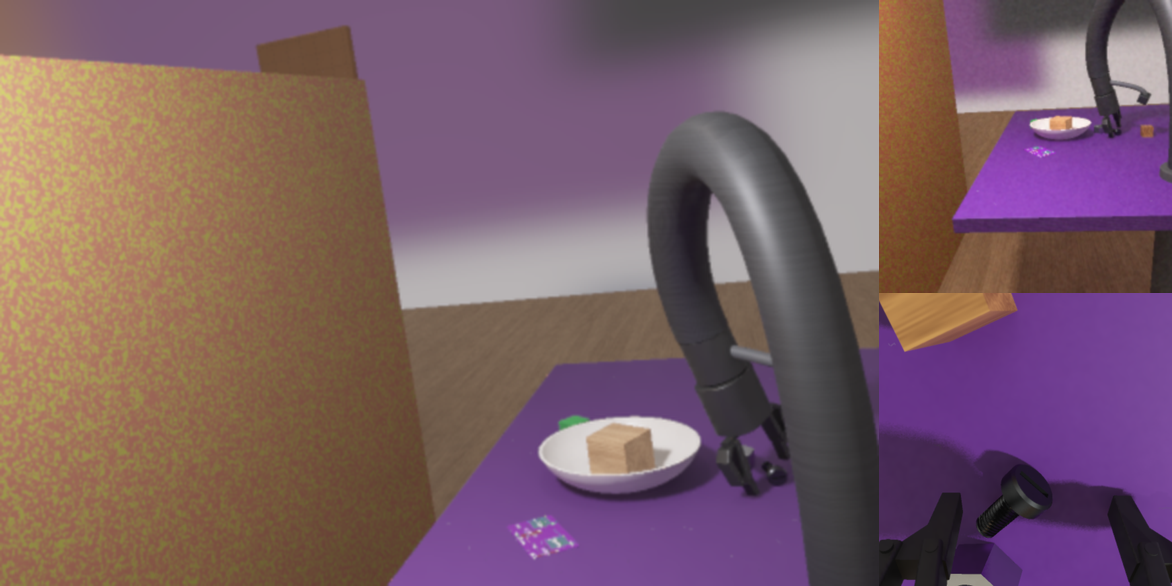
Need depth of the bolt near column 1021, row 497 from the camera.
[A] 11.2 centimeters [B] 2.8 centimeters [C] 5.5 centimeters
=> A
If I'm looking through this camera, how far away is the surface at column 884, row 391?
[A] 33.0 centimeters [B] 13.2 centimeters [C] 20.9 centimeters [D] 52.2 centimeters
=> B
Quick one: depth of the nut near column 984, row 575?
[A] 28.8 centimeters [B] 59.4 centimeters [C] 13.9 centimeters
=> C
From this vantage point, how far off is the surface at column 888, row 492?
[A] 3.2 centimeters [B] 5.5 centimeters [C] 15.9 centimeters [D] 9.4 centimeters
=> C
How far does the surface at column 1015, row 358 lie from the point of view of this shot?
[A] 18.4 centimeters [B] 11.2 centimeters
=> B
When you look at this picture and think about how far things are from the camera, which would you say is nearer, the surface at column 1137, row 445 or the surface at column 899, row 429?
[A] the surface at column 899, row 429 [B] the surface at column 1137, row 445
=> B
